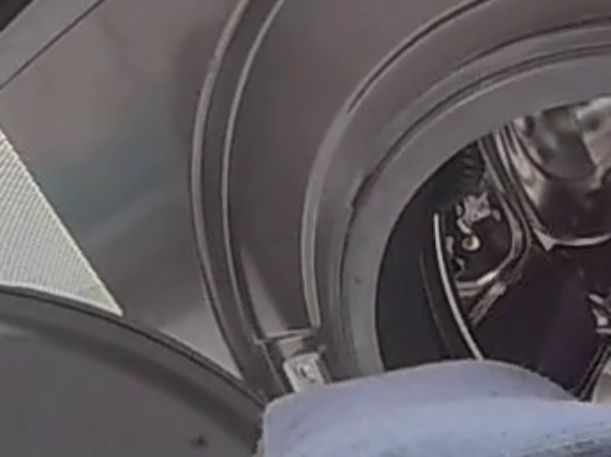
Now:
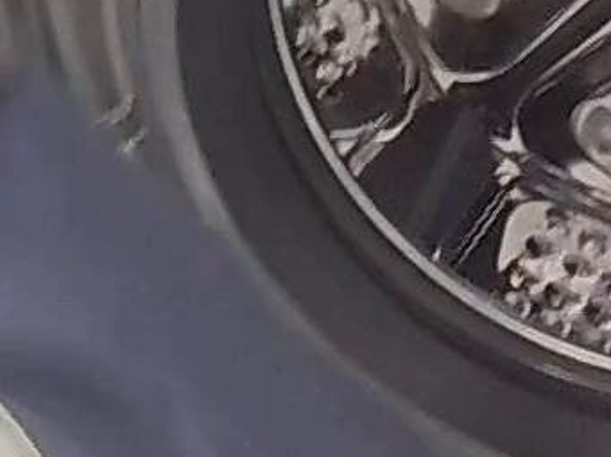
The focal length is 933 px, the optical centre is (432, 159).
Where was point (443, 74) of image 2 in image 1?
[547, 238]
